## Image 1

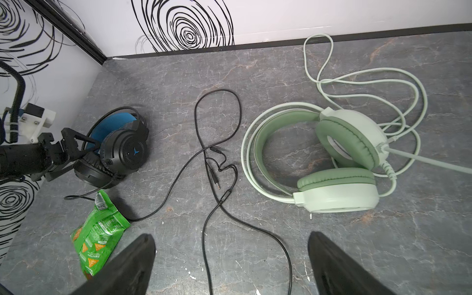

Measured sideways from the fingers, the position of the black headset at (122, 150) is 0.229m to the left.
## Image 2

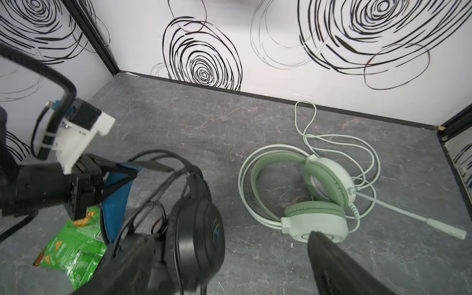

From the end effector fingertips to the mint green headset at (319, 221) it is 0.227m.
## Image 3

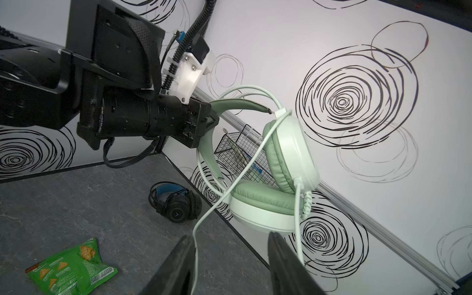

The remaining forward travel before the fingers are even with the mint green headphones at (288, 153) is 0.111m.
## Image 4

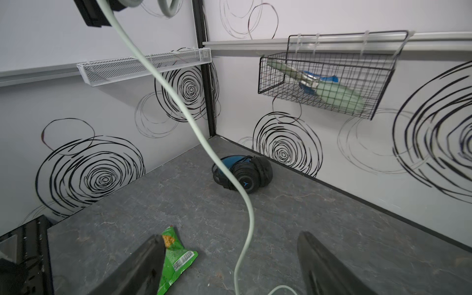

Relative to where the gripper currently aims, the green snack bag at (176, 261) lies 0.119m to the left and 0.293m down.
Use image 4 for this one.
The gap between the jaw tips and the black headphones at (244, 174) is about 0.438m.
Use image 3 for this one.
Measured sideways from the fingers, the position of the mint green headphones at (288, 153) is 0.072m to the right.
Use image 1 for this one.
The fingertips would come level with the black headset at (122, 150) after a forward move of 0.254m.
